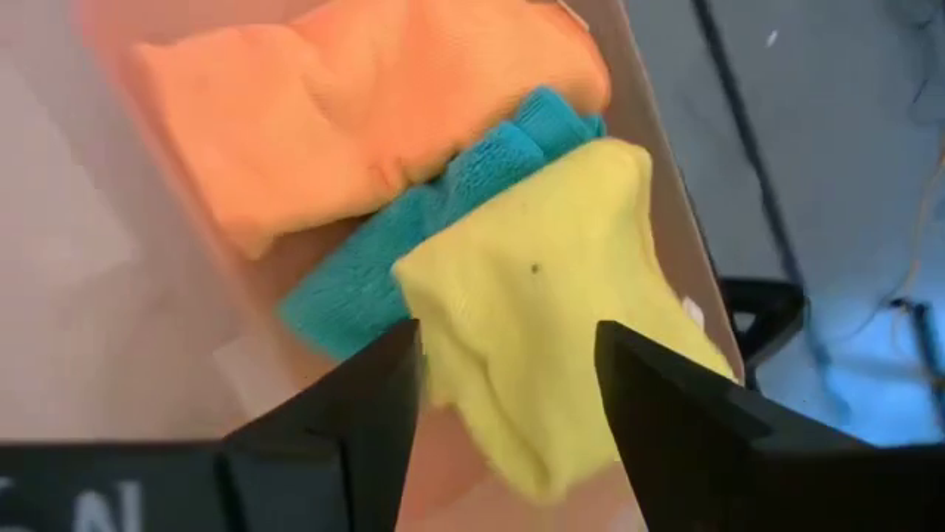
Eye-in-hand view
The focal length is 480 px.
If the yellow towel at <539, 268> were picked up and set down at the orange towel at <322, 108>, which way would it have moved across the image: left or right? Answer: left
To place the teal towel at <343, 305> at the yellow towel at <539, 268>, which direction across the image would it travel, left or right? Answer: right
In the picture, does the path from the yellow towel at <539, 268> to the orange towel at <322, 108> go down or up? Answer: up
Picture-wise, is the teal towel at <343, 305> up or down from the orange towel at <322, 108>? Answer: down
